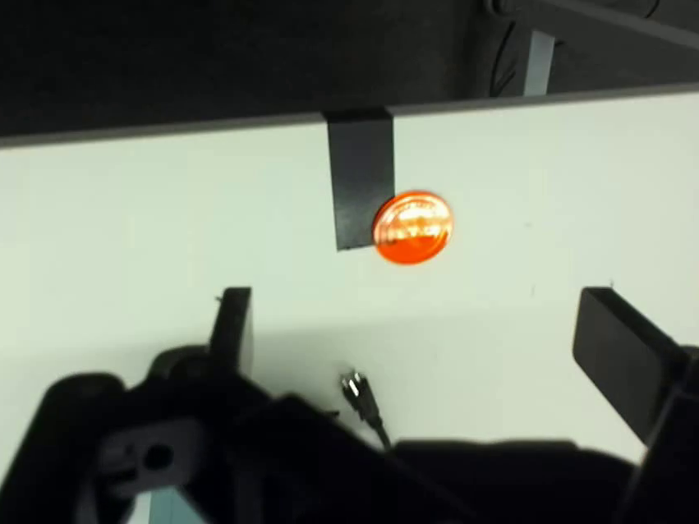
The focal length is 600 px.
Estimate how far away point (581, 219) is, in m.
0.52
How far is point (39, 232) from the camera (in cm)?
45.4
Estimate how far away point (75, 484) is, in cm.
8.6
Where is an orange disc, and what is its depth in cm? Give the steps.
Location: (414, 217)
Endpoints: (373, 227), (452, 227)
Span in pixels = 452 - 373 = 79 px
True span ~ 6.7 cm
Distance from the camera = focal length * true span / span in pixels = 600 * 6.7 / 79 = 50.9 cm
